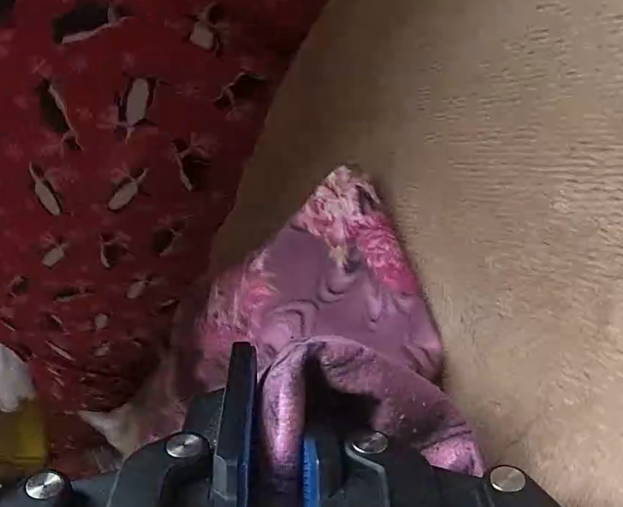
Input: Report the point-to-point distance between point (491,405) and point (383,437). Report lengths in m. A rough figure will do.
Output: 0.03 meters
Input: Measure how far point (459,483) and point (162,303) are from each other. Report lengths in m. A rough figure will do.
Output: 0.39 meters
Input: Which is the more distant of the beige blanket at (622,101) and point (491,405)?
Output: Point (491,405)
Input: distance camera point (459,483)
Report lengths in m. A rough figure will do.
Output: 0.07 meters
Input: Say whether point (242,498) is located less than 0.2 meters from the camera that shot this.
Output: Yes
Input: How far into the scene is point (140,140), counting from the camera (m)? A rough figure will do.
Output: 0.26 meters
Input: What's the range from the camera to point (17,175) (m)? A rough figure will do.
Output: 0.26 meters
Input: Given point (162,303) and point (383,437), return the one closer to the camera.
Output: Point (383,437)
